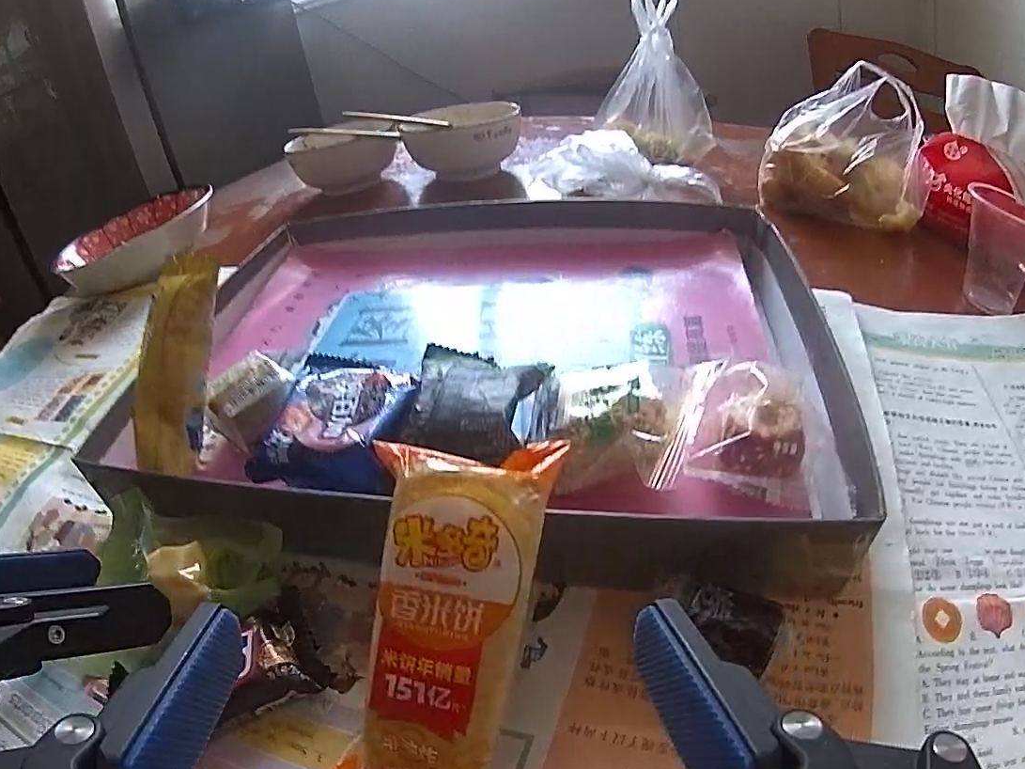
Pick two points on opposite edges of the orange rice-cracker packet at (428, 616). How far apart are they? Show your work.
Real size: about 3.7 cm
Edges: (375, 605), (523, 638)
Size in the image = sqrt((523 - 375)^2 + (638 - 605)^2) = 152 px
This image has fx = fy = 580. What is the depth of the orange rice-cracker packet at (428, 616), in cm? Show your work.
Depth = focal length * real size / size in the image = 580 * 3.7 / 152 = 14.1 cm
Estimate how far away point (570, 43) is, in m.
1.029
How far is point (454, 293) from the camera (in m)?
0.306
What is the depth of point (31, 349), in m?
0.422
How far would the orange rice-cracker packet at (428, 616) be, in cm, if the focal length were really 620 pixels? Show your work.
Depth = focal length * real size / size in the image = 620 * 3.7 / 152 = 15.1 cm
